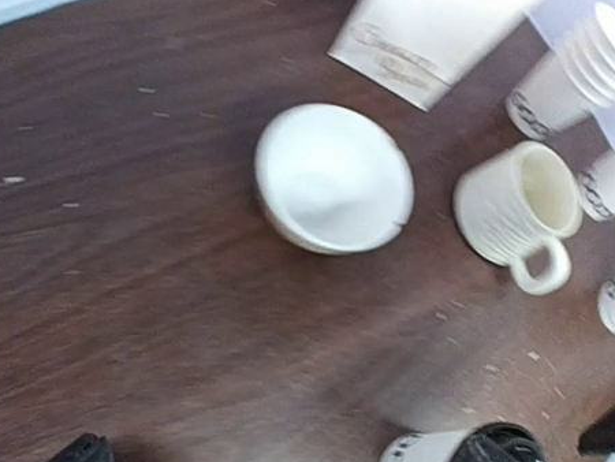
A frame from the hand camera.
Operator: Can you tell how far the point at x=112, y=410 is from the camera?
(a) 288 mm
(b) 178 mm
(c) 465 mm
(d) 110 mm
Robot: a
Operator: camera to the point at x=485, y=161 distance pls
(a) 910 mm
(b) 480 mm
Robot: b
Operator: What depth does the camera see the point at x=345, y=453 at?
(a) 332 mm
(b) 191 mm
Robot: a
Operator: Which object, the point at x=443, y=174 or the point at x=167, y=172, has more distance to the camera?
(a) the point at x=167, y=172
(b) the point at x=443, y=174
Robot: b
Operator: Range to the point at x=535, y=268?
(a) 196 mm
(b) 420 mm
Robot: b
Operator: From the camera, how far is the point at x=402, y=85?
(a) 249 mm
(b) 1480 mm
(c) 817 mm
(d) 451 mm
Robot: d
